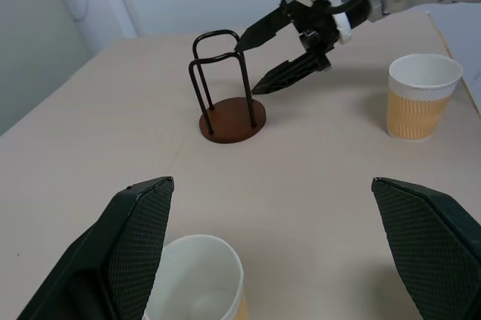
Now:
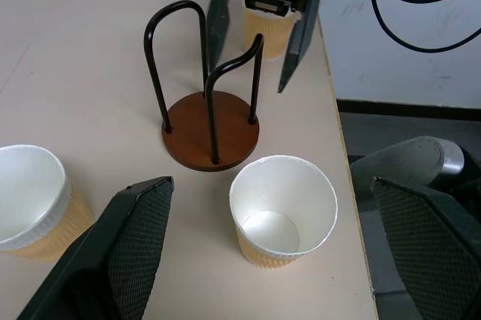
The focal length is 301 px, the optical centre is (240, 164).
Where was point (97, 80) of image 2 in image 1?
[242, 164]
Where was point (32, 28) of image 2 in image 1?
[188, 120]
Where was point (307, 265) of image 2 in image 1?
out of view
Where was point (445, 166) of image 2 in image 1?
out of view
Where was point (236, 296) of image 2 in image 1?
out of view
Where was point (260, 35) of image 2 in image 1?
moved
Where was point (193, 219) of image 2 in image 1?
out of view
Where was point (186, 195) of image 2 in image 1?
[337, 291]
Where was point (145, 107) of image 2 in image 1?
[287, 191]
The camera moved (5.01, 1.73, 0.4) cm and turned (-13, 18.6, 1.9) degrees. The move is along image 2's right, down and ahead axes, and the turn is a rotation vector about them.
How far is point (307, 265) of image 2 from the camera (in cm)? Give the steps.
In image 1: out of view, so can't triangulate
Depth ~ 26.9 cm
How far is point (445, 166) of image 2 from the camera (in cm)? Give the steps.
In image 1: out of view, so can't triangulate
Depth ~ 36.8 cm
